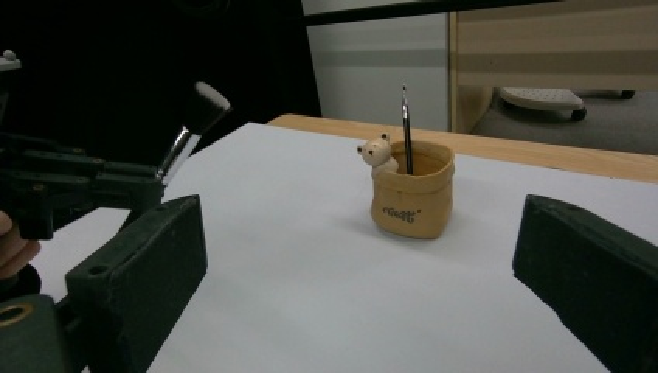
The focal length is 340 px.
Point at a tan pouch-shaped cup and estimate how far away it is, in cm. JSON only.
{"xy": [412, 198], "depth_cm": 30.9}
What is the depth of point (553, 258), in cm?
8.1
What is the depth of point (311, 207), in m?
0.42
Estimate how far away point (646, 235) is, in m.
0.29
